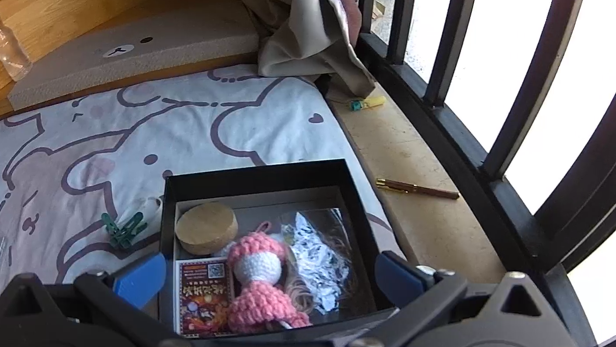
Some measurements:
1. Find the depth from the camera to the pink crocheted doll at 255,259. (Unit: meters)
0.288 meters
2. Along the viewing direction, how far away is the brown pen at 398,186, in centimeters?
47.2 centimeters
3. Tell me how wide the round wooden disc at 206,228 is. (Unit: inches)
2.6 inches
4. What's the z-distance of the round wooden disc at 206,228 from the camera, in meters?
0.333 meters
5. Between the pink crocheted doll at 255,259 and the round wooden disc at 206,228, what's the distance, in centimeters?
7.3 centimeters
